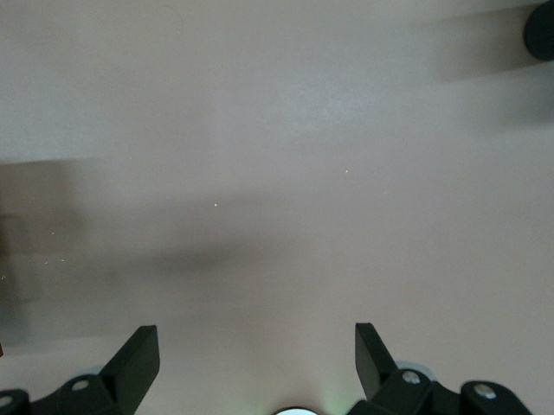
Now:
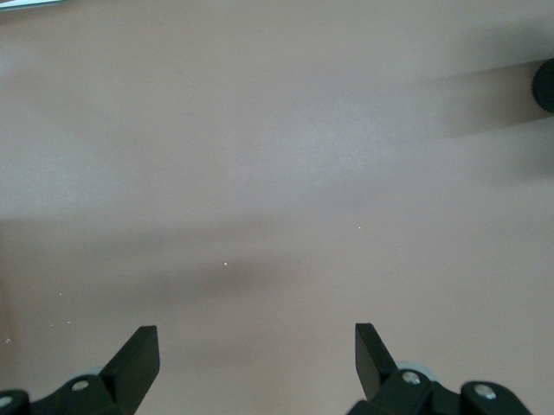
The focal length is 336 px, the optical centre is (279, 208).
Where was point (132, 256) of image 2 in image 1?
[125, 198]
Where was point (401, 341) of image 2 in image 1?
[383, 280]
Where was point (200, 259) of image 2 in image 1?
[192, 201]
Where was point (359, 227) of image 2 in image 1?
[347, 171]
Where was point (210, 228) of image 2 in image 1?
[202, 171]
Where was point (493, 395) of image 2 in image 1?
on the gripper
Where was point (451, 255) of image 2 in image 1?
[434, 199]
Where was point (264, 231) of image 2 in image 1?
[255, 174]
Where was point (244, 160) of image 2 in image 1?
[235, 102]
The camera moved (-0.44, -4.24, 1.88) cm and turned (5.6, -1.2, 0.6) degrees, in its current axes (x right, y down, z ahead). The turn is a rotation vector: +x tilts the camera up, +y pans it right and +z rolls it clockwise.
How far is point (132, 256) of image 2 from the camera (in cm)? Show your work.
Same point in image 1: (125, 198)
Lens distortion: small
With the camera's turn undone = (125, 198) rotated by (-5.6, 1.2, -0.6) degrees = (133, 232)
Parallax in y = 232 − 256 = -24 px
Pixels from centre = 232 − 208 = 24 px
Depth = (focal length × move down − pixels from centre × move ahead) ÷ parallax = (336 × (-4.24) − 24 × 1.88) ÷ (-24) = (-1424.64 − 45.12) ÷ (-24) = -1469.76 ÷ (-24) = 61.2 cm
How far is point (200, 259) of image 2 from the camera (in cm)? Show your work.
Same point in image 1: (192, 201)
Lens distortion: small
With the camera's turn undone = (192, 201) rotated by (-5.6, 1.2, -0.6) degrees = (199, 235)
Parallax in y = 235 − 259 = -24 px
Pixels from centre = 235 − 208 = 27 px
Depth = (focal length × move down − pixels from centre × move ahead) ÷ parallax = (336 × (-4.24) − 27 × 1.88) ÷ (-24) = (-1424.64 − 50.76) ÷ (-24) = -1475.4 ÷ (-24) = 61.5 cm
